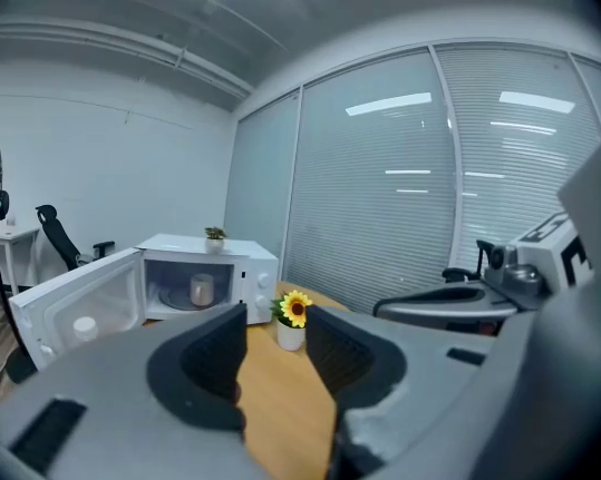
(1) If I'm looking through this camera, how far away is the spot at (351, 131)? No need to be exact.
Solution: roughly 1.0 meters
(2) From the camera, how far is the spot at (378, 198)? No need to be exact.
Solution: roughly 0.9 meters
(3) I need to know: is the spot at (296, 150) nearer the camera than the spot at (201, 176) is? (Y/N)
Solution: Y
